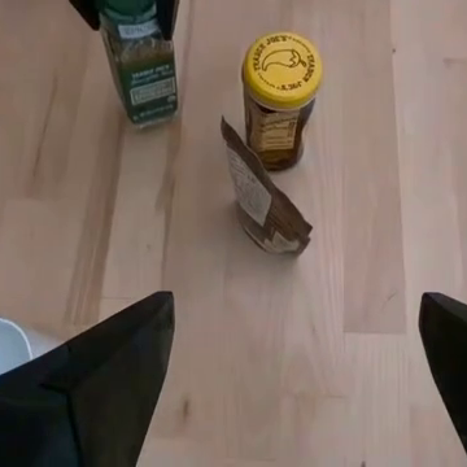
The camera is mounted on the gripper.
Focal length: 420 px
The z-distance from the camera to the yellow-lidded jar located at (283, 62) is 25.6 cm.
Measured left/right from the fingertips, the green-lidded jar located at (139, 47) sits 8.8 cm left.
The up/down move of the end effector in its own frame that lines it up with the yellow-lidded jar located at (283, 62) is 6.5 cm up.
The distance between the lens and the green-lidded jar located at (139, 47) is 27.1 cm.
In the gripper's frame, the green-lidded jar located at (139, 47)'s up/down displacement from the approach line is 7.5 cm up.
